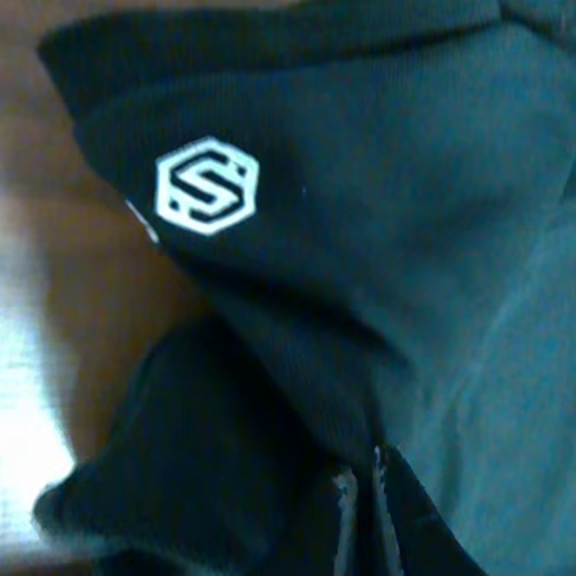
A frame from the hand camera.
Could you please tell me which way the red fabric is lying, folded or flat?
The fabric is dark teal, not red, and it's folded.

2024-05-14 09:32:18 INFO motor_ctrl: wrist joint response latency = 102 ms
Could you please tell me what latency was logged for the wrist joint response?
It was 102 ms.

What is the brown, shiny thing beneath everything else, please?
A wood-like surface, perhaps a tabletop.

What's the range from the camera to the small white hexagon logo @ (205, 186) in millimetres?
Its depth is about 116 mm.

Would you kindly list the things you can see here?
I can see a dark, crumpled piece of cloth with a printed logo, a shiny brown surface, and what look like gripper tips at the bottom edge.

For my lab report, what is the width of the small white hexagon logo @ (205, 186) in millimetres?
roughly 22 mm

